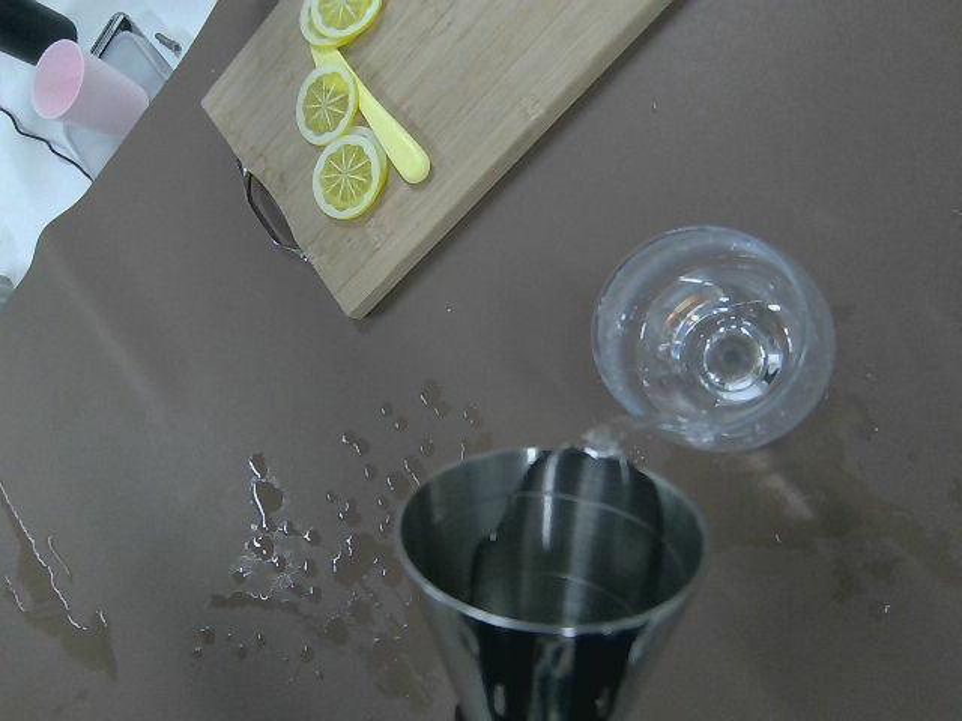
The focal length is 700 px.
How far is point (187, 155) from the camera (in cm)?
58.9
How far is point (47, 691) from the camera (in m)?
0.625
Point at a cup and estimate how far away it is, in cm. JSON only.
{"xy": [81, 90], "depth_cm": 63.6}
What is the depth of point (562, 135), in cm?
44.0
